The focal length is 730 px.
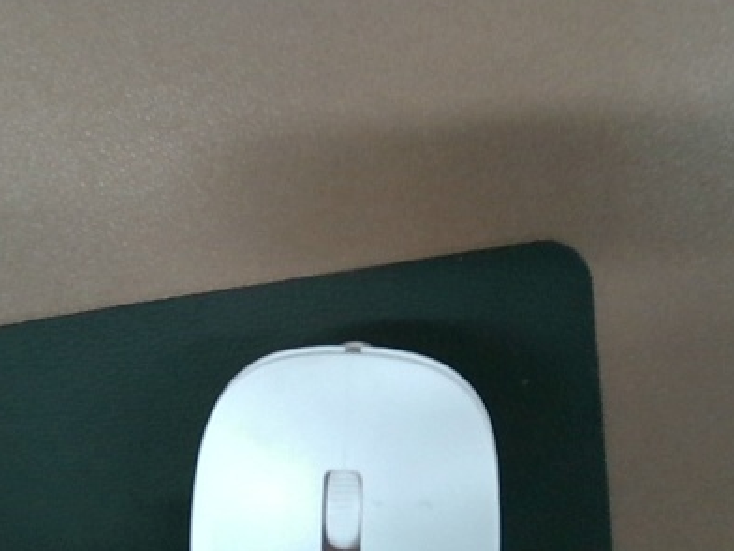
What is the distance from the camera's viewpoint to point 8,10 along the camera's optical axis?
16.2 cm

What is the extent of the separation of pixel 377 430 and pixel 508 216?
0.07 metres

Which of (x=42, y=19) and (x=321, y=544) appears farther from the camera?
(x=42, y=19)

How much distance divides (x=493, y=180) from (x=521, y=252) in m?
0.02

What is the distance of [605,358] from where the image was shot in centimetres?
17.2

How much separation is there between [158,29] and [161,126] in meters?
0.02

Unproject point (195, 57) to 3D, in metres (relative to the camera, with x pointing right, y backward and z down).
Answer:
(-0.037, -0.163, -0.047)

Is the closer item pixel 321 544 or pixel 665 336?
pixel 321 544

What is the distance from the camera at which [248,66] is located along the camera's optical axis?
0.16m

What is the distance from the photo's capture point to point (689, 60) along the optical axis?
16.3cm

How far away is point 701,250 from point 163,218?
0.12m

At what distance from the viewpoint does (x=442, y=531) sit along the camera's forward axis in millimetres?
124

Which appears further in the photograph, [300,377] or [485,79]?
[485,79]

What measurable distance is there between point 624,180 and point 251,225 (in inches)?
3.37

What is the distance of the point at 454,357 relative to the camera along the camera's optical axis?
171 mm

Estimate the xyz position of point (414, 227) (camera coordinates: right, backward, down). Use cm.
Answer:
(1.1, -16.8, -1.1)

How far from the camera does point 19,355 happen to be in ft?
0.56

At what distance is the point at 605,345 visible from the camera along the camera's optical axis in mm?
172

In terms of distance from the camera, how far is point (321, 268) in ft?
0.56

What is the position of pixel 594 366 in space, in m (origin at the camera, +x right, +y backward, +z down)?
(0.055, -0.172, 0.022)
